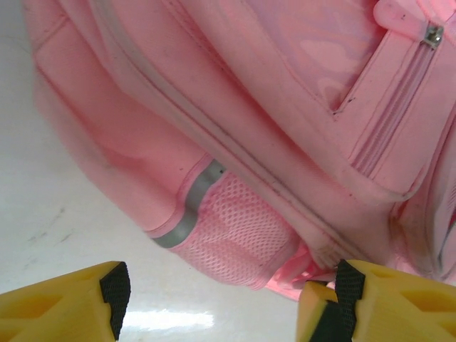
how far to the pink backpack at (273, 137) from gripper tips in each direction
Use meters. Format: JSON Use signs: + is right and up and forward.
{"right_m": 0.022, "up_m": 0.019, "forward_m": 0.080}
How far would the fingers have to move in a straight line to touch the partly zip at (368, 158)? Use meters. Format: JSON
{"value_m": 0.137}
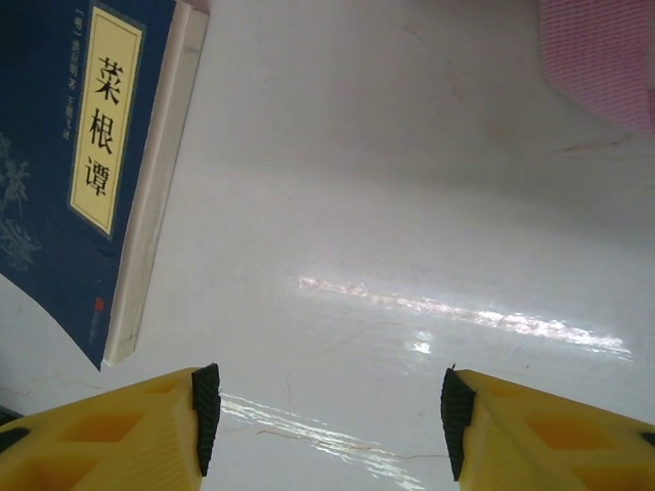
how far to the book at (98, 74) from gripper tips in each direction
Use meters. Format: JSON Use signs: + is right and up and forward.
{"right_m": -0.098, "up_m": 0.062, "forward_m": 0.111}
